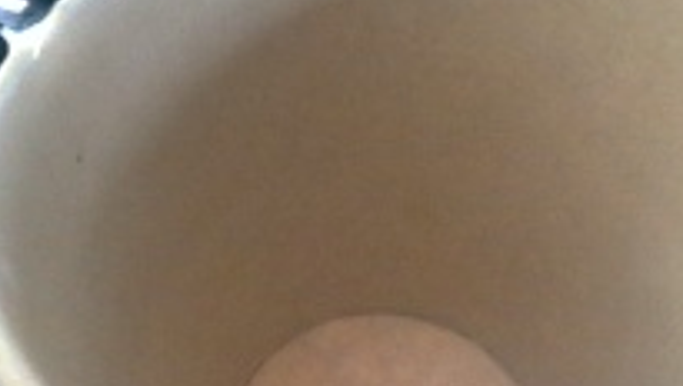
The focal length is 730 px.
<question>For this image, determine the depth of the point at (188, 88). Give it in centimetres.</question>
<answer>10.0 cm.</answer>
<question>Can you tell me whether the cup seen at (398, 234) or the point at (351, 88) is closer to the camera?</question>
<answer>The point at (351, 88).</answer>
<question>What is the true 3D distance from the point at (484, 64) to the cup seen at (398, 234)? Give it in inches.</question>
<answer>2.2 in.</answer>
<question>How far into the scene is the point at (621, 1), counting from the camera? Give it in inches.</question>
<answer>3.5 in.</answer>
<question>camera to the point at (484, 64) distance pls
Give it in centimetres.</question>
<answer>11.0 cm.</answer>
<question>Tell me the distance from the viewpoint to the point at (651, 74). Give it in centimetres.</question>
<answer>9.1 cm.</answer>
